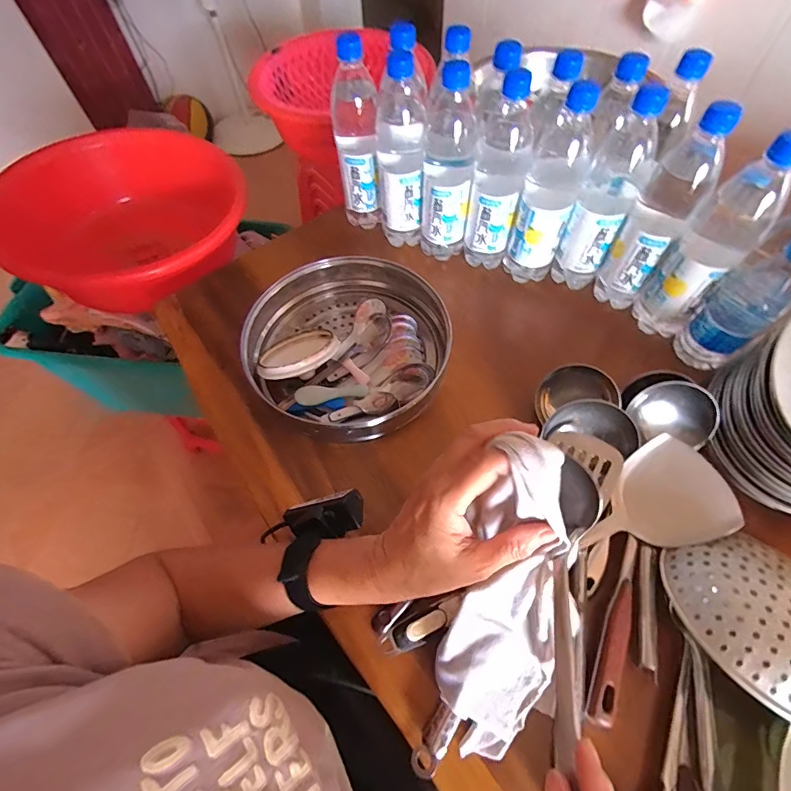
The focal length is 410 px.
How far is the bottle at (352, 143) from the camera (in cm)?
56.8
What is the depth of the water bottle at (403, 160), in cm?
55.5
